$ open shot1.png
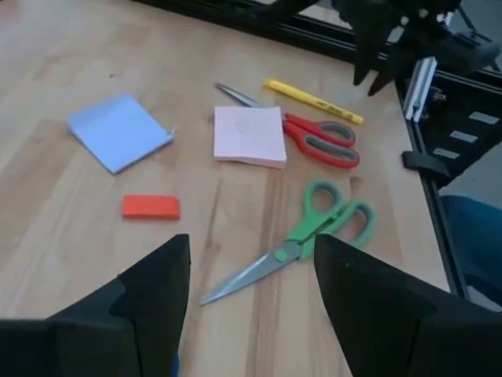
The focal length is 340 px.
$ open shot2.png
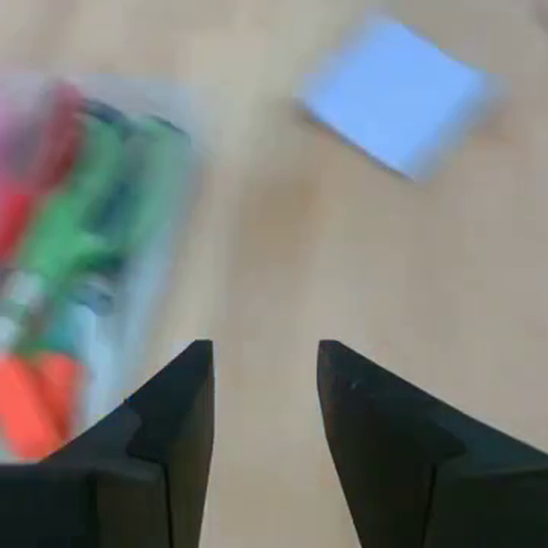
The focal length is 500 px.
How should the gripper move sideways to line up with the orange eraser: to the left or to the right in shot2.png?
left
